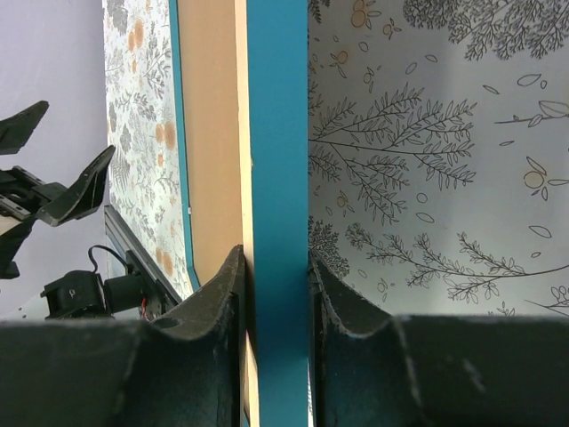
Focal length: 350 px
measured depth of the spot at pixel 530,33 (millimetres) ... 149
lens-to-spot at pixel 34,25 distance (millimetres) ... 655
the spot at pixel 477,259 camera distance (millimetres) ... 179
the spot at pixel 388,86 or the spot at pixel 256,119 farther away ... spot at pixel 388,86
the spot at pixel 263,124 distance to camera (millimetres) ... 106
